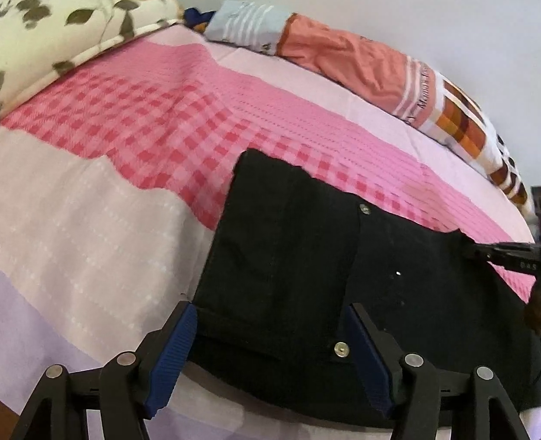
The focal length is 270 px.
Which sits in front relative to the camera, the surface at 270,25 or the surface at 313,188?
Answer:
Going with the surface at 313,188.
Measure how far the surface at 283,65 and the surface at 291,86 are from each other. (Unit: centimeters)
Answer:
Around 8.8 cm.
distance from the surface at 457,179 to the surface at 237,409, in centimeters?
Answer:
Around 52.4 cm.
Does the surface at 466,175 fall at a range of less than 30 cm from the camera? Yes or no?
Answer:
no
